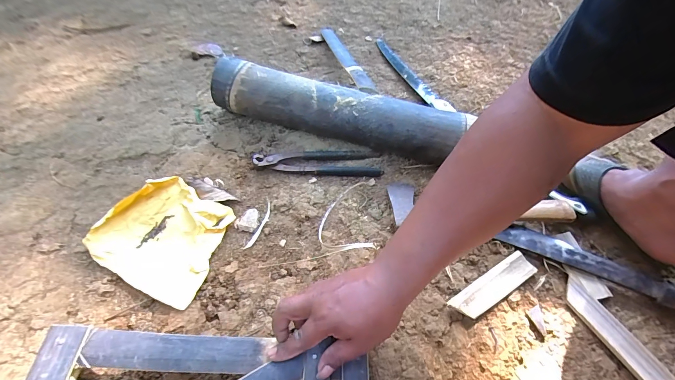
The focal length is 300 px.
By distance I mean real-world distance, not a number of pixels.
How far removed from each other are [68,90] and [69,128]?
0.390 feet

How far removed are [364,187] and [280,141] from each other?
0.593 ft

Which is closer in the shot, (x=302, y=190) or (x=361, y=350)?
(x=361, y=350)

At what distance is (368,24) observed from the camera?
0.857 metres

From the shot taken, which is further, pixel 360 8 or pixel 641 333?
pixel 360 8

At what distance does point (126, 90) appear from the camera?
62.6 cm

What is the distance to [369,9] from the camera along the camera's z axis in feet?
3.016

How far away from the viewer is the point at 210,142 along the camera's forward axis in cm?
54.4

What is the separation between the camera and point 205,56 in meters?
0.706

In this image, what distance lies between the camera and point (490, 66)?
2.494 feet

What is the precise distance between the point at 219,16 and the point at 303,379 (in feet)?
2.941

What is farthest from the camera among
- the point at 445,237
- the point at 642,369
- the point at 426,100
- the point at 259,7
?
the point at 259,7

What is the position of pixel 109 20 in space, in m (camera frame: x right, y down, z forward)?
(-0.590, -0.439, 0.787)

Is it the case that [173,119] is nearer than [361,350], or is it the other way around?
[361,350]

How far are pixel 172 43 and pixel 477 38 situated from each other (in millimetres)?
796

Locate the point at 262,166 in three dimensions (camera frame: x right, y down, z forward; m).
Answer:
(-0.125, -0.039, 0.508)

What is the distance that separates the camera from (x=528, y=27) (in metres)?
0.876

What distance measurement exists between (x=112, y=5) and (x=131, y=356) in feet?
3.056

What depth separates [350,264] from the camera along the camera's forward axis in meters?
0.432

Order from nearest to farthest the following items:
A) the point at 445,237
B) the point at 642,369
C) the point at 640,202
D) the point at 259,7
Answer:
the point at 445,237, the point at 642,369, the point at 640,202, the point at 259,7

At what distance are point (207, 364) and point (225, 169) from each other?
0.295 metres

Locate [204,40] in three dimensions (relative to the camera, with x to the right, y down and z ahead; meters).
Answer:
(-0.329, -0.368, 0.752)

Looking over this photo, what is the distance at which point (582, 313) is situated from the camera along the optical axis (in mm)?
407
